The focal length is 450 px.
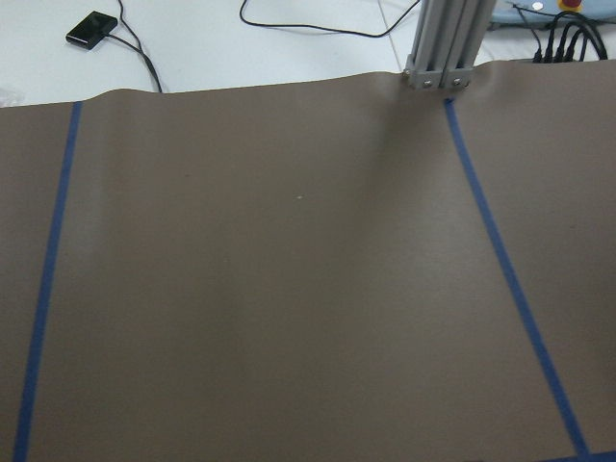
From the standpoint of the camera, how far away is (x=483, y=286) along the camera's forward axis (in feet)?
1.25

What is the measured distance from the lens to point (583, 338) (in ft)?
1.18

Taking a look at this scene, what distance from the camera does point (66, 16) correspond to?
28.87 inches

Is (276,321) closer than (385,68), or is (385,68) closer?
(276,321)

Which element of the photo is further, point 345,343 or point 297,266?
point 297,266

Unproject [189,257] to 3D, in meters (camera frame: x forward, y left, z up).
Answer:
(0.396, 0.105, -0.022)

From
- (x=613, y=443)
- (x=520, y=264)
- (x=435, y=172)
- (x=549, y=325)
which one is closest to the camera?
(x=613, y=443)

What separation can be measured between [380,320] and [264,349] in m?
0.10

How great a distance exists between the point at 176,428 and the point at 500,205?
0.34 meters

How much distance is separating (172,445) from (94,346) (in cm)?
10.3

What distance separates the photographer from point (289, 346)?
0.36 metres

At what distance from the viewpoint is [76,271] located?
391 millimetres

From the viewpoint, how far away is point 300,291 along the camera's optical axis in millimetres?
380

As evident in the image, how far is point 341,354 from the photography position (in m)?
0.35

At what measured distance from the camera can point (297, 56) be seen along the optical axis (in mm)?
682

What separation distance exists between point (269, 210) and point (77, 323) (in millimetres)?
188

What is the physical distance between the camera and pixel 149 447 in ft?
1.06

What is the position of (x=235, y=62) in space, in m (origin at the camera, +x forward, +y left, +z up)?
(0.677, 0.110, 0.259)

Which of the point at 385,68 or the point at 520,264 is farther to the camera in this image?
the point at 385,68

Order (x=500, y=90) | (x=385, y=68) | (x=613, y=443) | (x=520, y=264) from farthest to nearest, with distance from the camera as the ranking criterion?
(x=385, y=68) > (x=500, y=90) > (x=520, y=264) > (x=613, y=443)

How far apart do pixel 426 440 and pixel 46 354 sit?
301mm

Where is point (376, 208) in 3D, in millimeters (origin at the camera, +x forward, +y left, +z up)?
(419, -64, 23)

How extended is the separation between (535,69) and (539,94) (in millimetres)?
39
